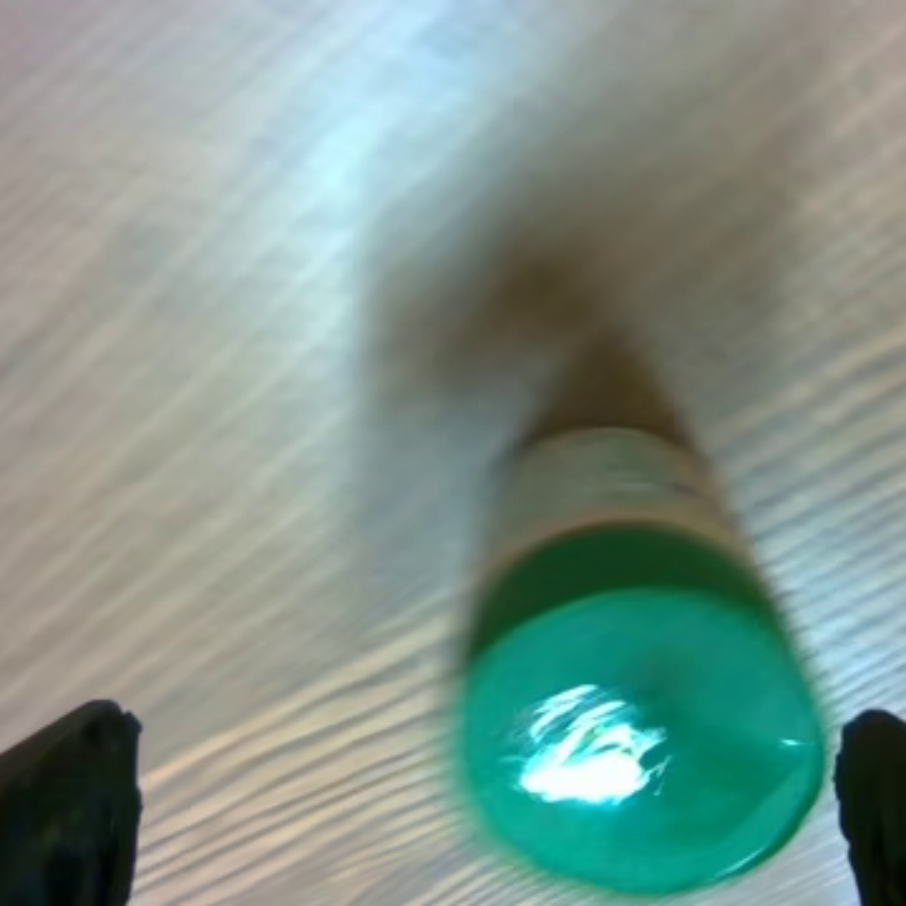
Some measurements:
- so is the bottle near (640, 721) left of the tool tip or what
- No.
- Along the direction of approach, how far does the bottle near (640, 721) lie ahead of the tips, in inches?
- About 1.0 inches, forward only.
